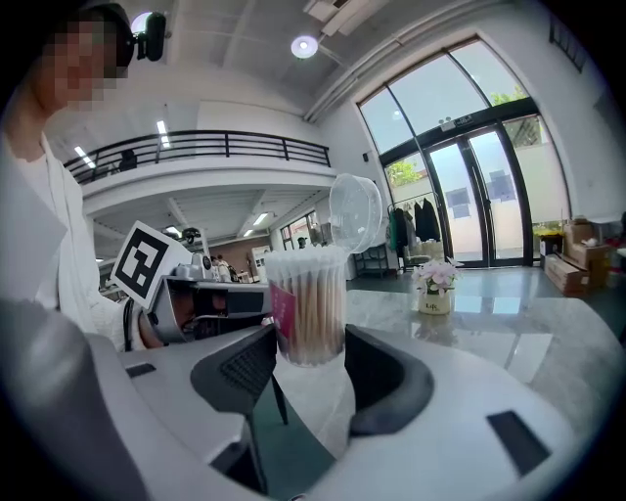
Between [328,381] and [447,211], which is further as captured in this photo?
[447,211]

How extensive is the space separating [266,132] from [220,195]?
1721 millimetres

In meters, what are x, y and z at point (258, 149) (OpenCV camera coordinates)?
(-1.078, -2.146, 2.533)

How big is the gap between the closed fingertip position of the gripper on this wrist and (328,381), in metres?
0.322

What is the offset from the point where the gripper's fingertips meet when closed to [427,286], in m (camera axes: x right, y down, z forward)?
(0.377, 0.047, 0.290)

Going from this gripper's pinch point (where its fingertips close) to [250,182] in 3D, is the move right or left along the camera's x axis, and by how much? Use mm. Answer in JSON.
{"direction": "left", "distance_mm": 1037}

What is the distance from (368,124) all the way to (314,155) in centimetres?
155.7

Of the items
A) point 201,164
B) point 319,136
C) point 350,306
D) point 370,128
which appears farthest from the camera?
point 319,136

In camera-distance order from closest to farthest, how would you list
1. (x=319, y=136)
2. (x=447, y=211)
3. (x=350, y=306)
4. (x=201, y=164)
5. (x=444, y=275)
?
1. (x=444, y=275)
2. (x=350, y=306)
3. (x=201, y=164)
4. (x=447, y=211)
5. (x=319, y=136)

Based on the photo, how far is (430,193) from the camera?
2205mm

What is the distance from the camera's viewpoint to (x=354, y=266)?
3.470 metres

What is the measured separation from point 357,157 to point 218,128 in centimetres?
302.3

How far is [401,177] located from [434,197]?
84.9cm

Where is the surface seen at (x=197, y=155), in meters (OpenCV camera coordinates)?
(-1.903, -1.658, 1.807)

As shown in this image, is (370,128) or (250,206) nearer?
(370,128)

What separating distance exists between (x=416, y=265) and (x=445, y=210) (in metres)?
1.279

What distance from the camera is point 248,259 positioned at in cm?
578.9

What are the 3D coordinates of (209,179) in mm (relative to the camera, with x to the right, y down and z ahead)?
(-1587, -1174, 1888)

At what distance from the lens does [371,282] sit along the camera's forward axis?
2948mm

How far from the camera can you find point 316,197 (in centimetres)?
436.0

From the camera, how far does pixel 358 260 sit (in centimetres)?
350.5

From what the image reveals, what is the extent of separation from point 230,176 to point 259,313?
2.693 meters

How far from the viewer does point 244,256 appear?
18.715 ft

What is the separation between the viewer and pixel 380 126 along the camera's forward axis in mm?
2581

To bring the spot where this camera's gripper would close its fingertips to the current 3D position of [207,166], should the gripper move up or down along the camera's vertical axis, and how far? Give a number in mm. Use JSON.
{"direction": "up", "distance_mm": 1397}

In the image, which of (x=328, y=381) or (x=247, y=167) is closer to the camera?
(x=328, y=381)

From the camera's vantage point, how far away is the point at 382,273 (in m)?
3.002
